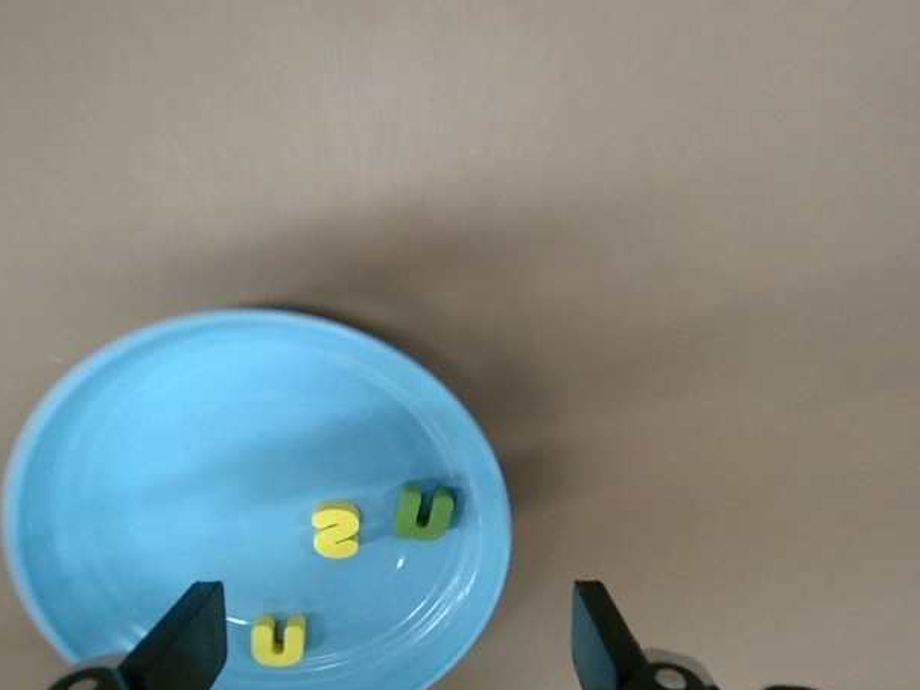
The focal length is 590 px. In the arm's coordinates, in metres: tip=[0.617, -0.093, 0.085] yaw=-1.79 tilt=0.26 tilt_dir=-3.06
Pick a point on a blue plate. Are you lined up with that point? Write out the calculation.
Blue plate: pixel (175, 464)
Where the gripper would land: (396, 450)
Error right in the image ≈ -0.092 m
Error up in the image ≈ -0.001 m
Image right, in the arm's axes = (cos(yaw), sin(yaw)) = (cos(-1.79), sin(-1.79)) = (-0.217, -0.976)
Image up, in the arm's axes = (-sin(yaw), cos(yaw)) = (0.976, -0.217)
Move = error right × image right + error up × image up = -0.092 × (-0.217, -0.976) + (-0.001) × (0.976, -0.217) = (0.019, 0.090) m
New position = tip + move = (0.617, -0.093) + (0.019, 0.090) = (0.636, -0.003) m
Distance to move = √(0.019² + 0.090²) = 0.092 m
Lined up (within 0.02 m)? 0.092 ≥ 0.02, so no
